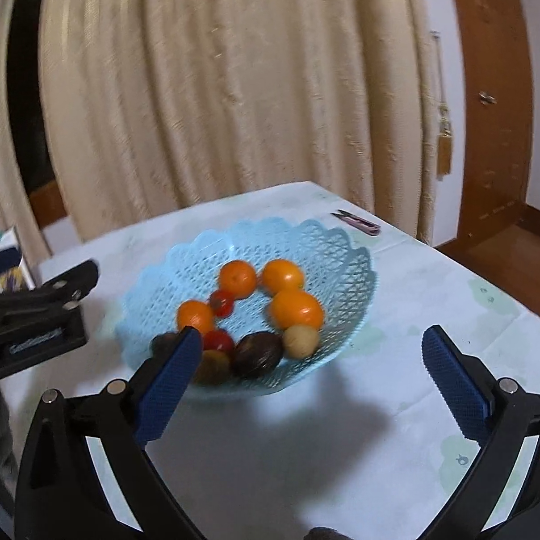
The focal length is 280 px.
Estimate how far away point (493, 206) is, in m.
1.501
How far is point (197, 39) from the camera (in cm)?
51.6
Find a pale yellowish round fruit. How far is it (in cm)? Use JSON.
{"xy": [300, 339], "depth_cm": 17.9}
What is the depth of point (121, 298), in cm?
29.3
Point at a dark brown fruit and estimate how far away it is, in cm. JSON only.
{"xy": [258, 353], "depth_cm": 17.5}
